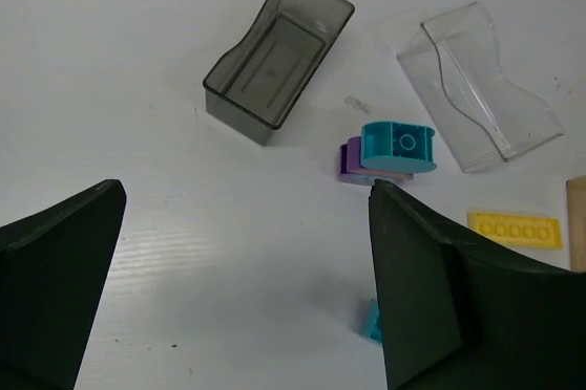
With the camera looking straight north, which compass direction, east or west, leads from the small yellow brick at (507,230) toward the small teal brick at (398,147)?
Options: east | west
west
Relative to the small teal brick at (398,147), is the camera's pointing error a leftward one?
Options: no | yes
yes
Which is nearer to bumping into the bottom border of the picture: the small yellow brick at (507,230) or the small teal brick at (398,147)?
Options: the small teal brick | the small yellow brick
the small yellow brick
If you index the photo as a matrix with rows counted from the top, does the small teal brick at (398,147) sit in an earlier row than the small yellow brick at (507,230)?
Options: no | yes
yes
